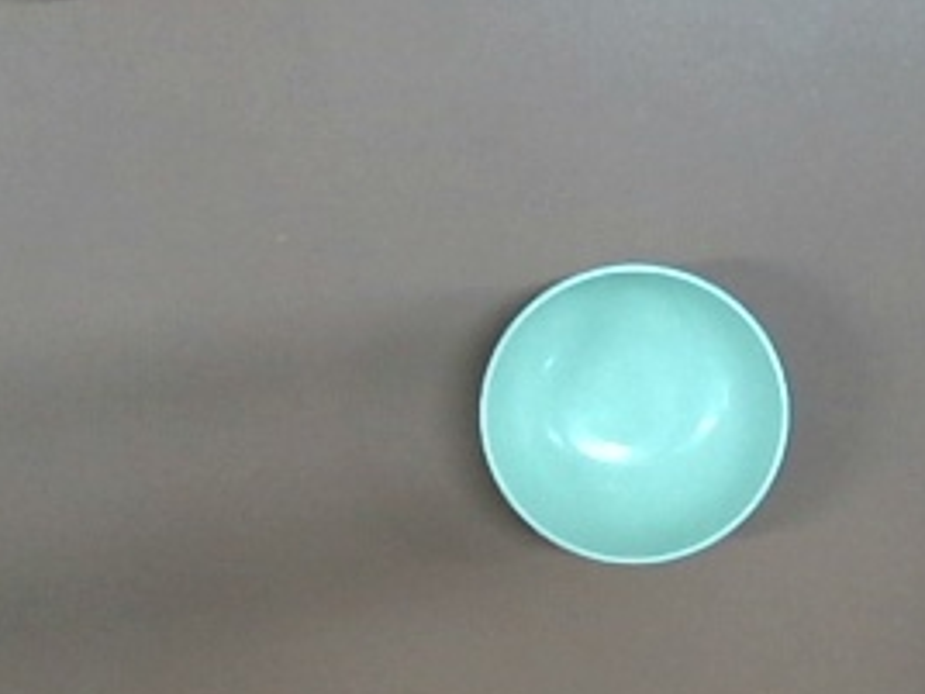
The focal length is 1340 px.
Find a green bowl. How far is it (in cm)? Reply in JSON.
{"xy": [633, 388], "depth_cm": 63.1}
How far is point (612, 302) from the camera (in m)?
0.622
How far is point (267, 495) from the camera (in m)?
0.655
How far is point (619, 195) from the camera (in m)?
0.616
